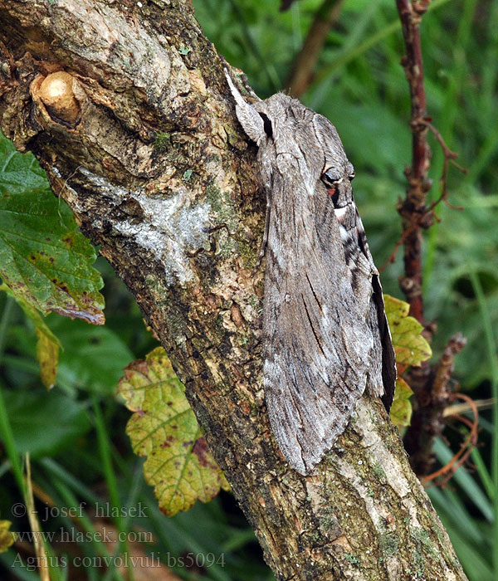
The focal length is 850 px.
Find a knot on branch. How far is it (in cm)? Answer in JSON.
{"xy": [58, 96], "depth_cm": 10.5}
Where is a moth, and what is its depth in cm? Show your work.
Pixel: (315, 280)
Edge pixels: (285, 95), (322, 456)
Span in the image = sqrt((322 - 285)^2 + (456 - 95)^2) = 363 px
Physical span: about 5.1 cm
Depth = focal length * physical span / span in the image = 850 * 5.1 / 363 = 11.9 cm
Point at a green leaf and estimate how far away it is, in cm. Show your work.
Pixel: (168, 435)
Edge pixels: (139, 360), (192, 505)
Span in the image = sqrt((192 - 139)^2 + (505 - 360)^2) = 154 px
Physical span: about 2.5 cm
Depth = focal length * physical span / span in the image = 850 * 2.5 / 154 = 13.8 cm
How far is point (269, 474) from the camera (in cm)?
11.2
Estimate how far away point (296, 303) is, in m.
0.117
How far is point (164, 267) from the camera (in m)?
0.113
